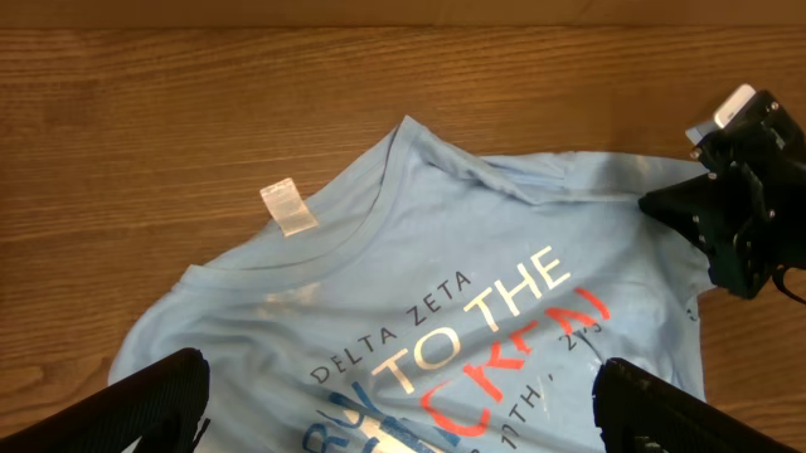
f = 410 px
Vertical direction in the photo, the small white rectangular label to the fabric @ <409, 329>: down.
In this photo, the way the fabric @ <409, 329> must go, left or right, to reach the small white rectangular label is left.
